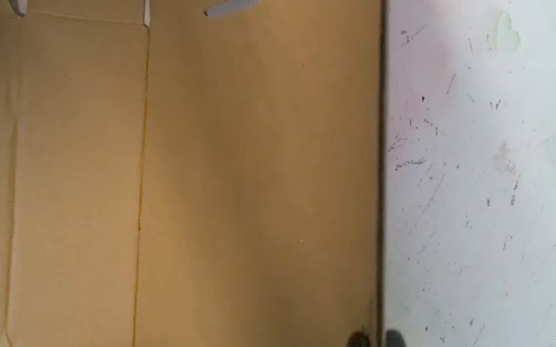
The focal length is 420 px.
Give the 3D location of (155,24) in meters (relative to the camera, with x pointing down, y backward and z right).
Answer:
(-0.067, -0.215, -0.057)

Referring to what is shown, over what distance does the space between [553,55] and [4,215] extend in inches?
16.55

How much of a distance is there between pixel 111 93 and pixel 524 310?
0.367 meters

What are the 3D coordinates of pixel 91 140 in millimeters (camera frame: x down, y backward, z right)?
(-16, -219, -82)

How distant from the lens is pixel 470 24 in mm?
311

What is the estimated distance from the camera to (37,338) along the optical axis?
0.221 meters

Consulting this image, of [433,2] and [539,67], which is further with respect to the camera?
[539,67]

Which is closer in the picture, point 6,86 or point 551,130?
point 6,86

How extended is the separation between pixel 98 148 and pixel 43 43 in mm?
49

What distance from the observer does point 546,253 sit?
37.4 cm

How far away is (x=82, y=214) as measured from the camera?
0.222m

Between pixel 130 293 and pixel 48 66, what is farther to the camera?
pixel 130 293

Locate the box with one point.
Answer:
(245, 108)

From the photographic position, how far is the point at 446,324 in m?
0.328

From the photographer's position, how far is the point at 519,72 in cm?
34.0

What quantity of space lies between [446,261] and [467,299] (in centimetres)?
4.1

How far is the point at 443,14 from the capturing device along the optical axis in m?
0.299

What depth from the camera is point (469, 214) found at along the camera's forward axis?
1.076 feet
